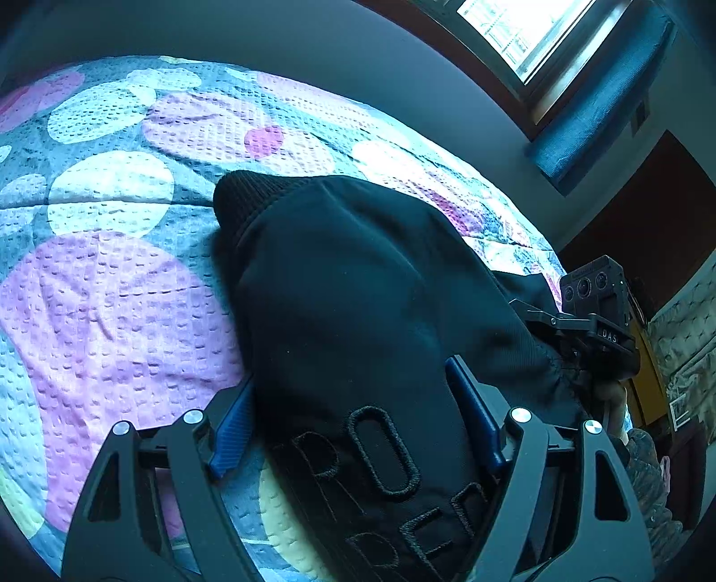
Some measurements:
Prompt: As seen in the photo, which lies farther from the camera: the spot at 175,380 or the spot at 336,467? Tell me briefly.
Response: I'd go with the spot at 175,380.

Prompt: depth from camera for the spot at 383,437
Tell me briefly.
Response: Roughly 7 cm.

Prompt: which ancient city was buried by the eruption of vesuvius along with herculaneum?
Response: pompeii

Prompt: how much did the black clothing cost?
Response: can't tell from the photo

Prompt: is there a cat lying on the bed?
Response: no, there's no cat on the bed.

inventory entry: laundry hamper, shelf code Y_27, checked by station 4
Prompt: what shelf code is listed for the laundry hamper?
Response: the shelf code listed is Y_27.

Prompt: Would you say the spot at 263,107 is behind the black garment at 358,286, depth-wise, from the camera's view?
Response: yep

Prompt: How long would a straight line from the black garment at 358,286 to the spot at 263,107 be? Tell me briefly.
Response: Close to 25 cm.

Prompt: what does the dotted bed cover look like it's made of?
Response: it looks like a thin, crinkly woven fabric.

